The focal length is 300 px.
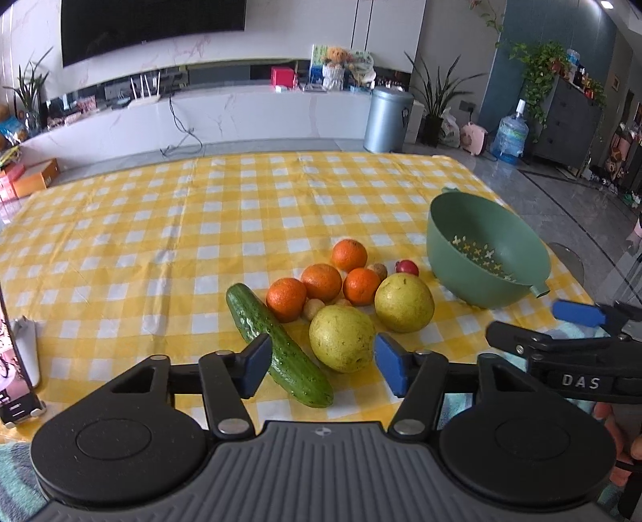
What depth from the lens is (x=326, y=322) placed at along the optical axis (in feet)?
0.879

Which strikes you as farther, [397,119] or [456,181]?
[397,119]

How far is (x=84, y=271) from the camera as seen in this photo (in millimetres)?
334

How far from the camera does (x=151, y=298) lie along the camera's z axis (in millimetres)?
323

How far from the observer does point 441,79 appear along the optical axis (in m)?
1.869

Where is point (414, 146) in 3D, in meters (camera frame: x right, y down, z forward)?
(0.657, -0.866, 1.932)

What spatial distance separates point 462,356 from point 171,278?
0.369 metres

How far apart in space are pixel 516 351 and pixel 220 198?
18.80 inches

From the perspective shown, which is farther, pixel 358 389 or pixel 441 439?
pixel 358 389

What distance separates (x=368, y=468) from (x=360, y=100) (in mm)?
1969

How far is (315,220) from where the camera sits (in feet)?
1.530

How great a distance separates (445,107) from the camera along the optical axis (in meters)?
1.924

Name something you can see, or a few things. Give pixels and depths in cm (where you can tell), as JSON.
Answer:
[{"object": "yellow checked cloth", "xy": [169, 225], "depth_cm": 42.3}, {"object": "cucumber", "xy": [277, 345]}]

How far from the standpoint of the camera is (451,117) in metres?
1.971

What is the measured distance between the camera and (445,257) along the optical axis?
0.342 meters

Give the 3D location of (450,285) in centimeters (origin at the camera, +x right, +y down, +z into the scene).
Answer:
(16.5, 2.2, 36.0)

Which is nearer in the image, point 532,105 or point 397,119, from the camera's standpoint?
point 397,119

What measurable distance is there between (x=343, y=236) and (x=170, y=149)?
160.9cm
